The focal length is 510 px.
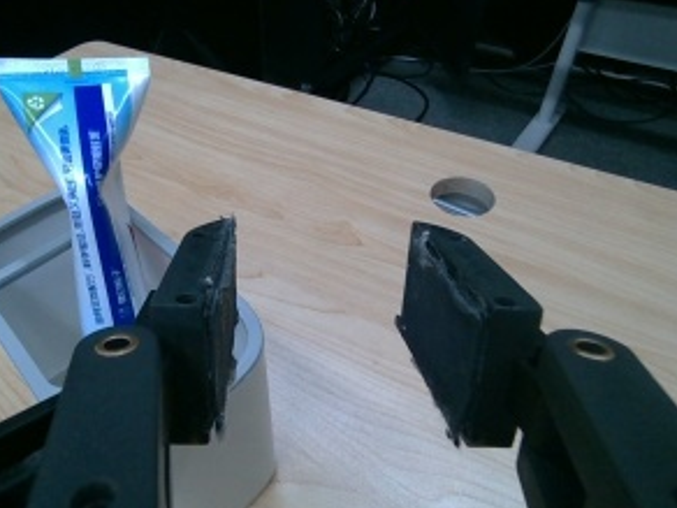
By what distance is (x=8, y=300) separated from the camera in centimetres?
20.4

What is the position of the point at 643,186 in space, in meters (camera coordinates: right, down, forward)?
(0.238, -0.053, 0.425)

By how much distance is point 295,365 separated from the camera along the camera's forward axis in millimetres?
304

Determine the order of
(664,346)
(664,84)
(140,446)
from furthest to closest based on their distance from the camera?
(664,84), (664,346), (140,446)

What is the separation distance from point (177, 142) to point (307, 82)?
1.227 meters

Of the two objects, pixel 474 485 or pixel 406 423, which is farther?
pixel 406 423

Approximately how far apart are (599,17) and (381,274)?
1381 millimetres

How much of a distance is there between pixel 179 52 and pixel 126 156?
1173 mm

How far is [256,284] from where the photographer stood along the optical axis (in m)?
0.348

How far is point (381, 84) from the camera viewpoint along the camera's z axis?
183.4 cm

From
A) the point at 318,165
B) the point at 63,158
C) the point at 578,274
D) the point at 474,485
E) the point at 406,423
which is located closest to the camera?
the point at 63,158

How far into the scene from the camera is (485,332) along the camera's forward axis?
7.5 centimetres

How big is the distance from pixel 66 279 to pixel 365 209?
23.7cm

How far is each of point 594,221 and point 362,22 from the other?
1.579m

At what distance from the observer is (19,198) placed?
41.0 cm

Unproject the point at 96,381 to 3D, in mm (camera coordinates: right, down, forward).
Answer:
(-30, 16, 59)

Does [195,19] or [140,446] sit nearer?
[140,446]

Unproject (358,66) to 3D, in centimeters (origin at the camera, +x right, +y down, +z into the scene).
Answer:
(6.5, -66.2, 178.0)

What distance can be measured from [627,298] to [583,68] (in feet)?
5.726

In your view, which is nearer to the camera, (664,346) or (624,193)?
(664,346)

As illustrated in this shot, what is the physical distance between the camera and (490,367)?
7.7 cm

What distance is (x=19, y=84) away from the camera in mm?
177

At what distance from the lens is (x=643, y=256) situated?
37.0 cm
